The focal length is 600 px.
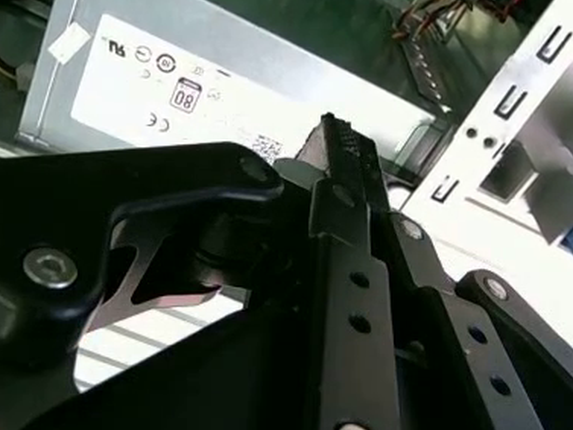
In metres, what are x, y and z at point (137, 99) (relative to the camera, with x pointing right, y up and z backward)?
(-0.053, 0.041, -0.213)

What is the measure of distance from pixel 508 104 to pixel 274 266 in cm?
12.1

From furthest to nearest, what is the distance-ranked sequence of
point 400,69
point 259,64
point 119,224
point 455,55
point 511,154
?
point 511,154, point 455,55, point 400,69, point 259,64, point 119,224

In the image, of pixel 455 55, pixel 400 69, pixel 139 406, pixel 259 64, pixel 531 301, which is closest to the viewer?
pixel 139 406

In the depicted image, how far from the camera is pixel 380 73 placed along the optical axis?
220mm

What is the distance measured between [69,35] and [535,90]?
0.15m

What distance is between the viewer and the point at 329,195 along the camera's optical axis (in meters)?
0.12

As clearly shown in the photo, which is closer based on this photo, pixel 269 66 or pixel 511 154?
pixel 269 66

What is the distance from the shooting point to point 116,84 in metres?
0.21

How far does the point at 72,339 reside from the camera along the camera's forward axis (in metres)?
0.07

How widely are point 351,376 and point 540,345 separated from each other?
0.146 ft

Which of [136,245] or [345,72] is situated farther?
[345,72]

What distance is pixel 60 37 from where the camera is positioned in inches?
7.94

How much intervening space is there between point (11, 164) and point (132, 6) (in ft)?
0.41

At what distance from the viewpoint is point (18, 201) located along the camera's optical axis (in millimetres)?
81

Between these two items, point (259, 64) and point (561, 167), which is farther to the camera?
point (561, 167)

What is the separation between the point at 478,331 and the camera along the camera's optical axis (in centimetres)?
9.3

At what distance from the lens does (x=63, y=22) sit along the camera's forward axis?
19.9 centimetres

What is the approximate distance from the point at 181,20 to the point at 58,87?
5.2 centimetres

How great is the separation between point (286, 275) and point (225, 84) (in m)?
0.12

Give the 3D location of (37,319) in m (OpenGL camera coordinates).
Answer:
(-0.028, -0.012, -0.068)

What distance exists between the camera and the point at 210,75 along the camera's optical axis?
20.7 cm

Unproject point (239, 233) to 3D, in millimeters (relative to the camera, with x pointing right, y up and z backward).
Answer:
(-9, -3, -110)
